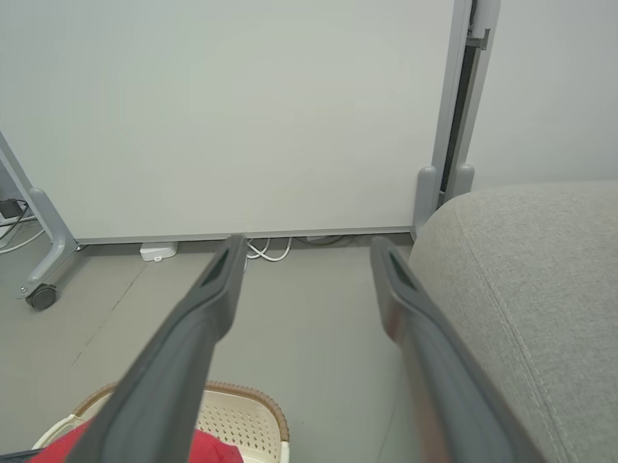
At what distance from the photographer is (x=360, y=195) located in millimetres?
743

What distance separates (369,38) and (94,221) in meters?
0.797

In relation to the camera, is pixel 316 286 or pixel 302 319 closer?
pixel 302 319

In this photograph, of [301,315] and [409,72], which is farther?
[301,315]

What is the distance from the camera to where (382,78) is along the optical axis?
1.930 feet

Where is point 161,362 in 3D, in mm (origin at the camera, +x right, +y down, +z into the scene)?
(-30, 27, 64)

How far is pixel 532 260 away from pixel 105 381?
72.3 cm

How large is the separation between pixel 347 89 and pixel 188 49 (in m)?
0.304

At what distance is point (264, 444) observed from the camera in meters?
0.427

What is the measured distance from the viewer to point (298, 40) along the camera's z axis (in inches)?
21.93

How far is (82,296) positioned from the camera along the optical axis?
0.793 metres

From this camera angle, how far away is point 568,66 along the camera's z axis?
0.550 metres

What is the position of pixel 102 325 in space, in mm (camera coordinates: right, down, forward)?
(-471, 215, 709)

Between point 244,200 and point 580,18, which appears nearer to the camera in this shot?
point 580,18

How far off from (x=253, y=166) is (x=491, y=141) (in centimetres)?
51.4

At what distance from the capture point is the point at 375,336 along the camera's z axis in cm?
63.6

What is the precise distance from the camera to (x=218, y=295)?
0.080 metres

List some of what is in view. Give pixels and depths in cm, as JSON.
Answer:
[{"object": "power strip", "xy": [158, 250], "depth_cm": 87.6}, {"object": "pale partition panel", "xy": [210, 116], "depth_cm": 64.5}, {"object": "grey seat", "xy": [545, 270], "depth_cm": 27.0}]
